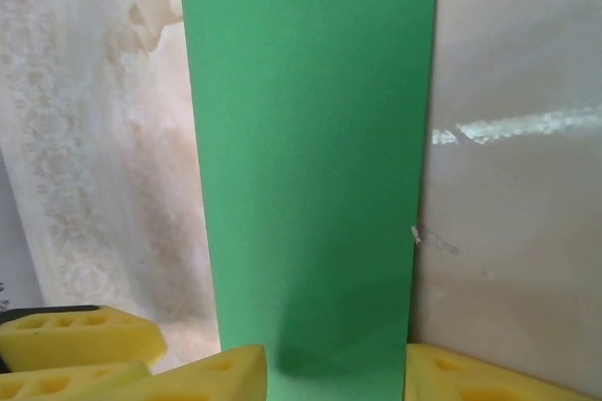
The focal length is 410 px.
Q1. how far should the hand go to the side and up or down to be in front of the green sheet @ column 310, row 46
A1. Left 0.006 m, then up 0.066 m.

Q2. how far is the green sheet in front of gripper along the direction its pointing
A2. 0.029 m.

